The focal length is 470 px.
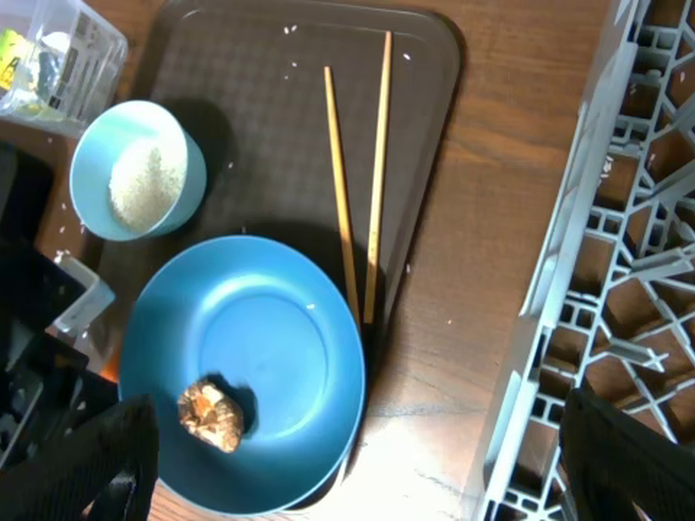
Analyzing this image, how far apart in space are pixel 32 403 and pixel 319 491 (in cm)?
20.9

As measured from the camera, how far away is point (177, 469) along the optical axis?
0.365m

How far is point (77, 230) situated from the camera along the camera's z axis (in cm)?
46.7

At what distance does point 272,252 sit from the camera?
35.6 centimetres

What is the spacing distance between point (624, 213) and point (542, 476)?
0.188 metres

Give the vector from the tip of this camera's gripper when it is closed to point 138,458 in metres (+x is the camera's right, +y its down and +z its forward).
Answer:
(-0.042, 0.002, -0.007)

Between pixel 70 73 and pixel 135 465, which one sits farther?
pixel 70 73

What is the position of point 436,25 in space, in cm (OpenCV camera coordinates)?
(7.2, -19.0, 37.5)

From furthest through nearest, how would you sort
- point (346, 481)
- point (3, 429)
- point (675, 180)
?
point (346, 481)
point (3, 429)
point (675, 180)

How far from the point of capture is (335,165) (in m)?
0.387

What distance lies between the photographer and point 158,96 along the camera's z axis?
45.1 centimetres

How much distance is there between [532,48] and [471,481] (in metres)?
0.329

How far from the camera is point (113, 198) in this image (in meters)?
0.437

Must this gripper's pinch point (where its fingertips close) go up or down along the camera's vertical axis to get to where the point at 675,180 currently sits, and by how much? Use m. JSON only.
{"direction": "up", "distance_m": 0.082}

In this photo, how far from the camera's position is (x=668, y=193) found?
0.281 m

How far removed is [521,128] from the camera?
0.352 meters

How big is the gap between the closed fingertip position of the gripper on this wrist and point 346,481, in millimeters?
301

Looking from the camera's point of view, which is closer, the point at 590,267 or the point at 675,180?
the point at 675,180

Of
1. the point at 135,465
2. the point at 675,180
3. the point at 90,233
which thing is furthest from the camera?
the point at 90,233

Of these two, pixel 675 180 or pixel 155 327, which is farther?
pixel 155 327

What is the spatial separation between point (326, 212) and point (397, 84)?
0.119 m

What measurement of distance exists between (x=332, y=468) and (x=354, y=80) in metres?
0.300

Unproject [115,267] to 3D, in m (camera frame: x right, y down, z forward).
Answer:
(-0.218, 0.006, 0.448)

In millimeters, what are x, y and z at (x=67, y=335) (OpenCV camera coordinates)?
(-256, 68, 436)

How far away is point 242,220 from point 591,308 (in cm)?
28.1

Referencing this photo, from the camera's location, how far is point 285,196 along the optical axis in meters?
0.399

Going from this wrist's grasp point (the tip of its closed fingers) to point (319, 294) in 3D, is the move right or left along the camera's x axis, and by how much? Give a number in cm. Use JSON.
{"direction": "left", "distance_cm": 2.4}
